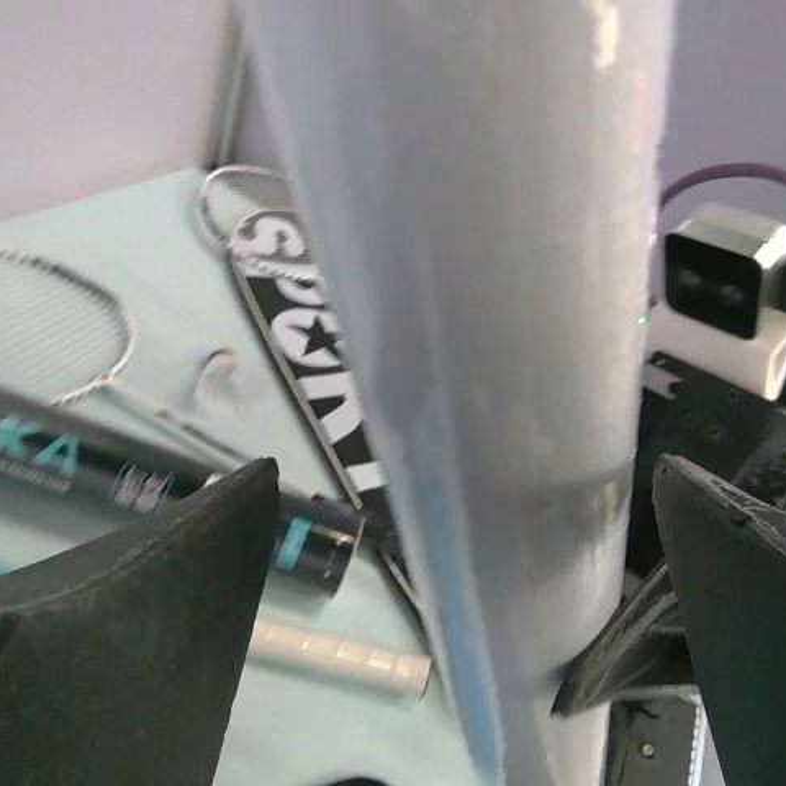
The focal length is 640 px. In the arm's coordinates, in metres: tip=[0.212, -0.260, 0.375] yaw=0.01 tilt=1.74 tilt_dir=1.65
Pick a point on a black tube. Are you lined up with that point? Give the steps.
Black tube: pixel (40, 446)
Going straight down, the gripper lands at: (466, 473)
Offset right in the picture ≈ -0.199 m
Offset up in the picture ≈ 0.208 m
Picture right, in the arm's axes = (cos(yaw), sin(yaw)) = (cos(0.01), sin(0.01)) = (1.000, 0.010)
Picture up, in the arm's axes = (-sin(yaw), cos(yaw)) = (-0.010, 1.000)
Move = offset right × picture right + offset up × picture up = -0.199 × (1.000, 0.010) + 0.208 × (-0.010, 1.000) = (-0.201, 0.206) m
New position = tip + move = (0.212, -0.260) + (-0.201, 0.206) = (0.011, -0.054) m
Length of the move = √((-0.201)² + 0.206²) = 0.288 m
Lined up (within 0.02 m)? 0.288 ≥ 0.02, so no
